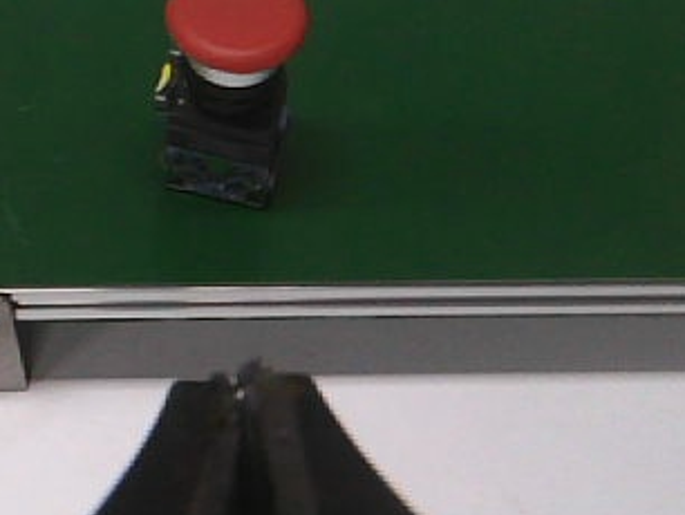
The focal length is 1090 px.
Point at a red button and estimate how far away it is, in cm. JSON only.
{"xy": [236, 14], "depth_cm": 29.1}
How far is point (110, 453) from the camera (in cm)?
37.3
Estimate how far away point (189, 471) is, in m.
0.095
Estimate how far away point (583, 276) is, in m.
0.340
